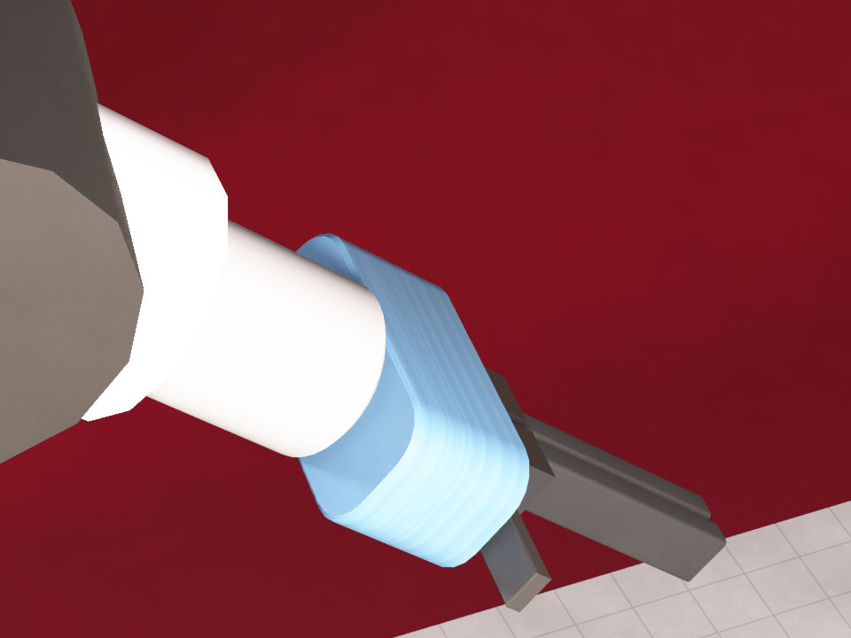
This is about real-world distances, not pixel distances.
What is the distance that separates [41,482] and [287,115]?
572 mm

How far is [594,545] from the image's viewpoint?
2596 mm

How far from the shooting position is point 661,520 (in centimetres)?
89.0

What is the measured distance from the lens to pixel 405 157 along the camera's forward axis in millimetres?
3005

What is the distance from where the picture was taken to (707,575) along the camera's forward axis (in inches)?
53.73

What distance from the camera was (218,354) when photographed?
772 millimetres

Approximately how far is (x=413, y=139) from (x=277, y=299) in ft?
7.39

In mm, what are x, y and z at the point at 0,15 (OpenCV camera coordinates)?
(-101, -72, 720)

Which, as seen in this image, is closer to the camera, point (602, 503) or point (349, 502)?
point (349, 502)

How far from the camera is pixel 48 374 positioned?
71.7cm

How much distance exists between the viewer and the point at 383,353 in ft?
2.64

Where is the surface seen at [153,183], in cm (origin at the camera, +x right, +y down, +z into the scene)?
(-6.7, -3.3, 74.5)

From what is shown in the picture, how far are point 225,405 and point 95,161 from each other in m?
0.10

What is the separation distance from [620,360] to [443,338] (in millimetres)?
1948

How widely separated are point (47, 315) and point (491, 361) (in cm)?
207.6

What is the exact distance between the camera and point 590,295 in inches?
112.11

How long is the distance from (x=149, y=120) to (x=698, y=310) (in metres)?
0.61

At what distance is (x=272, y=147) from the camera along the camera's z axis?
9.890 feet

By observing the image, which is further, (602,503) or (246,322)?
(602,503)

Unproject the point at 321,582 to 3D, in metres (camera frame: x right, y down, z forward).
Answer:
(-0.088, 0.223, 2.558)
